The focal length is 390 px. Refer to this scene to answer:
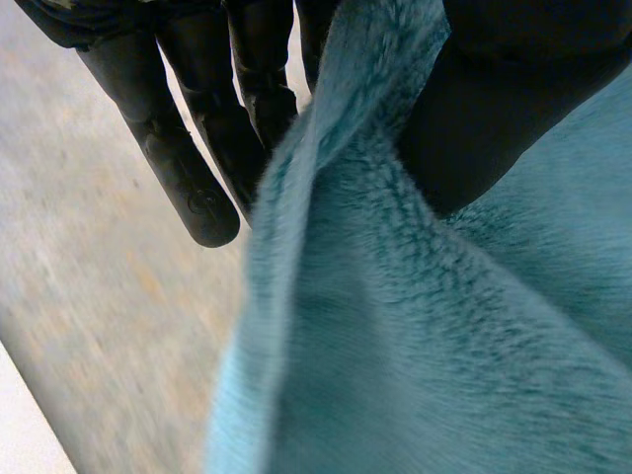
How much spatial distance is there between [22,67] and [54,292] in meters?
0.429

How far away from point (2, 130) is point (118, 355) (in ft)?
1.481

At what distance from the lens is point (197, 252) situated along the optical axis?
606mm

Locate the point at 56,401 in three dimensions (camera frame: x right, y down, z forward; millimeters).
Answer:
(-377, 234, 556)

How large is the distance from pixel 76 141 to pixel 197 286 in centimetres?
33.9

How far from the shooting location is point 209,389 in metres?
0.555

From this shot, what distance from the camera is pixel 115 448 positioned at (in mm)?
538

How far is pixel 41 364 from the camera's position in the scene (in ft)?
1.870

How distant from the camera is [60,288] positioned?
23.54 inches

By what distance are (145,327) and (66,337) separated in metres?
0.121

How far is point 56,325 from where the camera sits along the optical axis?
1.916 ft

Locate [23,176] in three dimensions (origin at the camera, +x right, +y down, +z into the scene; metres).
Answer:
(-0.493, -0.108, 0.645)

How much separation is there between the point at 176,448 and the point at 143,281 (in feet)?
0.805

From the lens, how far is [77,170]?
647 millimetres

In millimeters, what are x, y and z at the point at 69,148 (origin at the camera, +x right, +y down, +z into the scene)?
(-423, -157, 657)

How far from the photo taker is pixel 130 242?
0.613 metres

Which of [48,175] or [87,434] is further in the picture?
[48,175]

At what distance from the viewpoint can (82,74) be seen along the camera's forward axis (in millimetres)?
692

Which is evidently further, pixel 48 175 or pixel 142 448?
pixel 48 175

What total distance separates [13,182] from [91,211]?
149 millimetres
